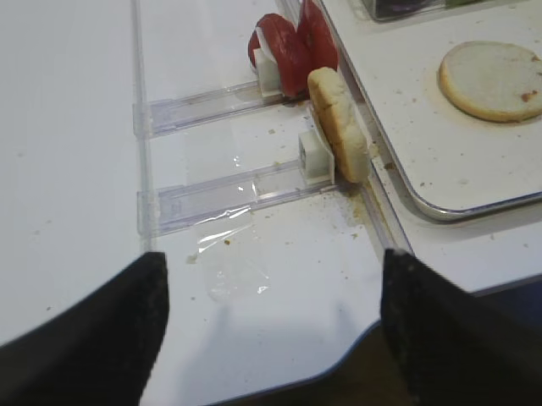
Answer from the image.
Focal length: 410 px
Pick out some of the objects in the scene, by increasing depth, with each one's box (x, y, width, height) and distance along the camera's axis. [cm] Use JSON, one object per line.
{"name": "bread slice", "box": [308, 68, 60, 115], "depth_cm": 25.4}
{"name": "white tray", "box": [340, 2, 202, 218], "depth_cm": 32.0}
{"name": "clear plastic slicing guide", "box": [138, 113, 197, 123], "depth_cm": 32.8}
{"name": "red tomato", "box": [257, 14, 55, 83], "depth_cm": 33.9}
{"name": "red tomato", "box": [297, 0, 41, 70], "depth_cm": 34.5}
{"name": "bread slice", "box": [439, 41, 103, 81], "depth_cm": 35.9}

